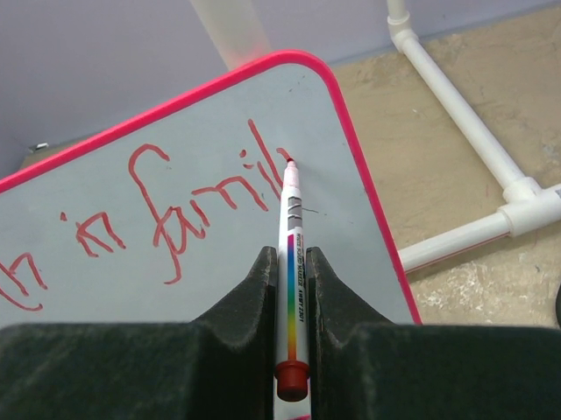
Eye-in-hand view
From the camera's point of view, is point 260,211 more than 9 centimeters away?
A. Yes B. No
A.
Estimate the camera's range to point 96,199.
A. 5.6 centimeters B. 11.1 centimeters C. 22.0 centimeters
C.
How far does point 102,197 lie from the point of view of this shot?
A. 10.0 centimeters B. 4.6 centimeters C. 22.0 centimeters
C.
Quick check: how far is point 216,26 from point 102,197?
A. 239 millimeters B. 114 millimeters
B.
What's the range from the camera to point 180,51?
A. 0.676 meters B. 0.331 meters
A.
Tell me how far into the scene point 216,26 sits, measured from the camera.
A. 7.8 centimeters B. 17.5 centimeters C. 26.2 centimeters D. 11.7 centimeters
B.
